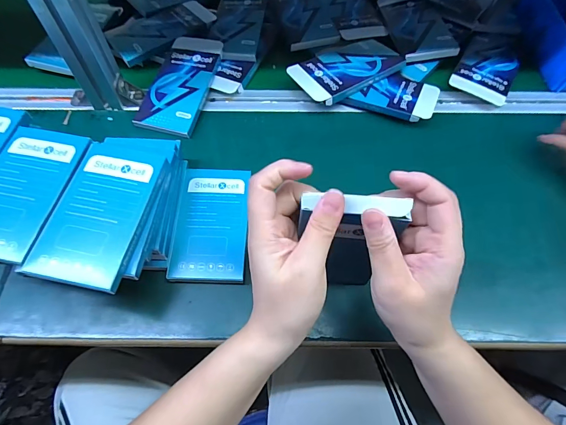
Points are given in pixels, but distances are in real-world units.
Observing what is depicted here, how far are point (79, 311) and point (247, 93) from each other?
348 mm

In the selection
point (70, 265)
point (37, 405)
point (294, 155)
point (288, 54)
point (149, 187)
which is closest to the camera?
point (70, 265)

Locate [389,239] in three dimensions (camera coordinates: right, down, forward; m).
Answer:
(0.073, 0.019, 0.238)

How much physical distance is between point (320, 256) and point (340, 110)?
0.300 meters

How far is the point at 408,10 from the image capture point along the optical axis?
53.6cm

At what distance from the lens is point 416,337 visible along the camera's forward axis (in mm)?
250

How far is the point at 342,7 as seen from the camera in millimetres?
539

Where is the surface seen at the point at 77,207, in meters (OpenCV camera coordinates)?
(-0.185, -0.005, 0.300)

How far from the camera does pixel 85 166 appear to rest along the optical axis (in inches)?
12.51

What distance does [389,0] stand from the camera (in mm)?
555

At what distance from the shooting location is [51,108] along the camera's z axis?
439 millimetres

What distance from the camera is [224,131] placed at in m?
0.451

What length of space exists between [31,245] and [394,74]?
48.0 centimetres

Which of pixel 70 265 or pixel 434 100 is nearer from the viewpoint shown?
pixel 70 265

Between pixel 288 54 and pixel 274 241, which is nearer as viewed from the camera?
pixel 274 241

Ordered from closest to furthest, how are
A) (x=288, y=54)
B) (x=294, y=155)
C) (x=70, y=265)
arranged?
1. (x=70, y=265)
2. (x=294, y=155)
3. (x=288, y=54)

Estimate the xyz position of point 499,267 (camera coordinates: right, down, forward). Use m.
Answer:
(0.230, 0.058, 0.371)

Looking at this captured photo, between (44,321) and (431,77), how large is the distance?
1.830 feet

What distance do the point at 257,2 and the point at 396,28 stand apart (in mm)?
221

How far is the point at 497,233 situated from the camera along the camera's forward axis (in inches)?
15.41

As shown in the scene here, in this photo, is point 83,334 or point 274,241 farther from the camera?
point 83,334

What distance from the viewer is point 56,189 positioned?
307 millimetres

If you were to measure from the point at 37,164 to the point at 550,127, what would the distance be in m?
0.586
